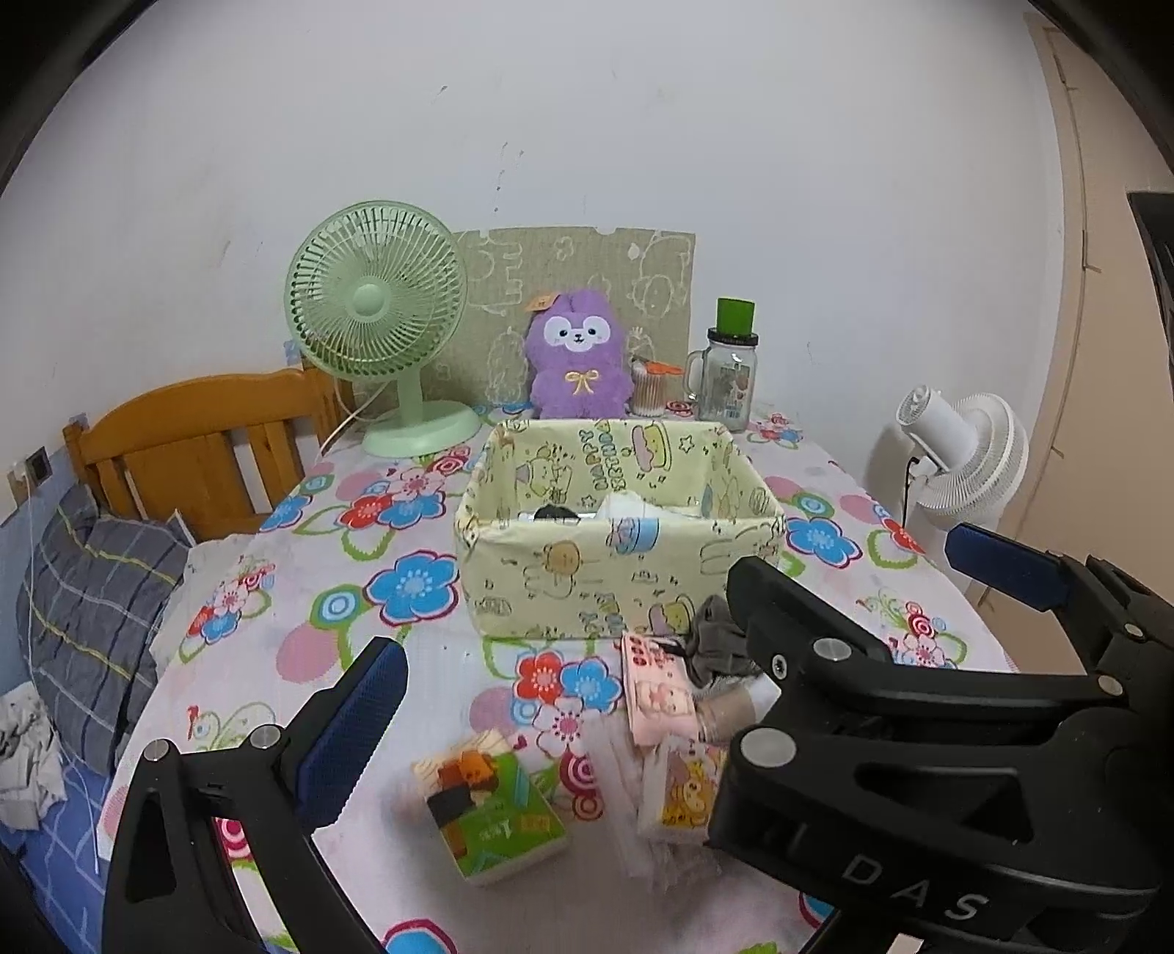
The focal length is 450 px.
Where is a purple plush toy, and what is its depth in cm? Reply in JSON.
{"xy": [577, 339], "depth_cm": 57.3}
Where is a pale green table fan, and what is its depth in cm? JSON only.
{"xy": [376, 279], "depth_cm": 38.6}
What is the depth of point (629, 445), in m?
0.375
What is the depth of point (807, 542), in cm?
39.2
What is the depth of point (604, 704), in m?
0.254
